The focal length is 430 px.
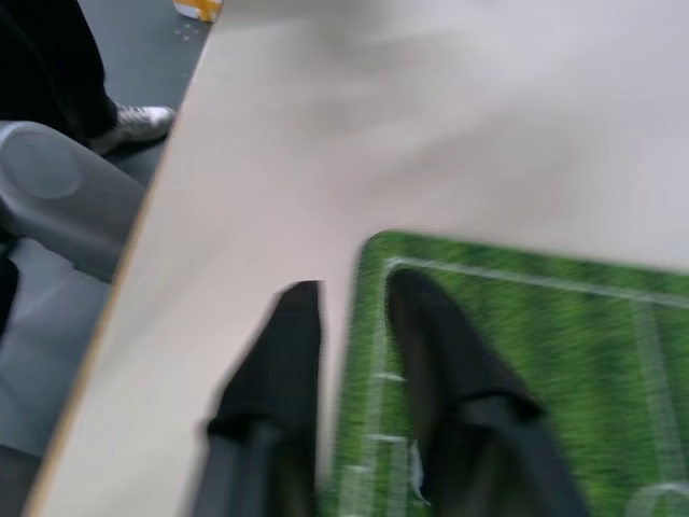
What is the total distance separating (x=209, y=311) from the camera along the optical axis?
0.538 ft

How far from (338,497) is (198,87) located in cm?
19.1

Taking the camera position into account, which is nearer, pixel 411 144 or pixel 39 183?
pixel 411 144

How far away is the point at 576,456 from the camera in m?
0.148

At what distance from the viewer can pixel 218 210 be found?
0.595 ft

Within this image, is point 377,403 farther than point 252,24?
No

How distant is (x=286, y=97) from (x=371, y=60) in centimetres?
5.4

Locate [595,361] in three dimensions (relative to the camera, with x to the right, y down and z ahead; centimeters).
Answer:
(9.9, 4.0, 16.2)

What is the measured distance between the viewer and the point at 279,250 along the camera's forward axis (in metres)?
0.175

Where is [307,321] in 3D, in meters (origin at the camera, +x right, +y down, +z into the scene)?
(-0.006, 0.011, 0.076)

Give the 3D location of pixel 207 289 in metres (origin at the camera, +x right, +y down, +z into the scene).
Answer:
(-0.052, 0.012, 0.168)

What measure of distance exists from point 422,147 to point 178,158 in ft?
0.380

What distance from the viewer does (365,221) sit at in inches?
7.25

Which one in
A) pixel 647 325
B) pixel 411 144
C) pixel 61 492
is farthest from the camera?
pixel 411 144

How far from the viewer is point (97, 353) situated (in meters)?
0.153

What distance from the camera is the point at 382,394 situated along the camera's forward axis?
148mm

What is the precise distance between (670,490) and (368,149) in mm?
176

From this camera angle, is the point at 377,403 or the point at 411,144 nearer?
the point at 377,403

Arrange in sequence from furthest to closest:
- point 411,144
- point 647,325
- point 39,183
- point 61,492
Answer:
point 39,183, point 411,144, point 647,325, point 61,492

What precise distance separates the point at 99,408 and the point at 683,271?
0.784 feet

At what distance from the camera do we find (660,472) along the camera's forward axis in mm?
146

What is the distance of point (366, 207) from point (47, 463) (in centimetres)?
14.9

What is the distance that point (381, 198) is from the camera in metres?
0.191
